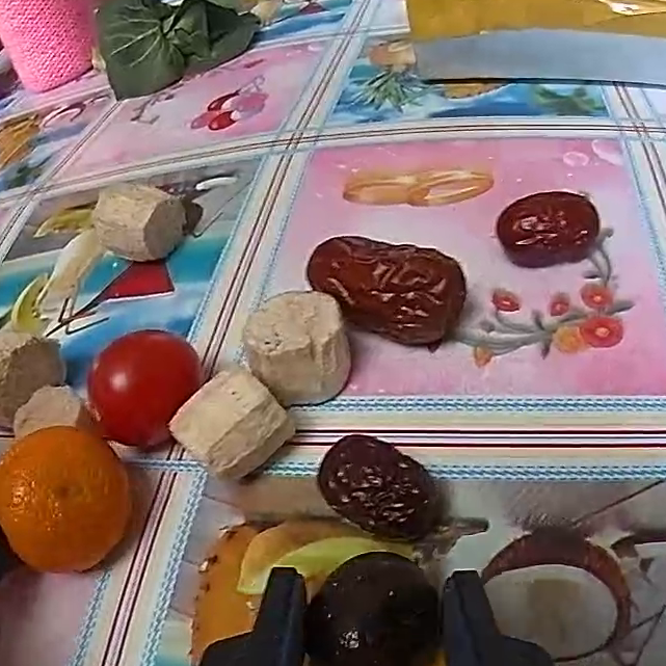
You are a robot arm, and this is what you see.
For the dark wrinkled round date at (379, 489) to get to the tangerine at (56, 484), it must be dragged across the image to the left.
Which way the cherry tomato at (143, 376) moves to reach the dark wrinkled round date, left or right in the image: right.
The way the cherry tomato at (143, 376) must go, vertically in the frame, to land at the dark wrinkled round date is down.
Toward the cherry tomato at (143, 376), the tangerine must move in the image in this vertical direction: up.
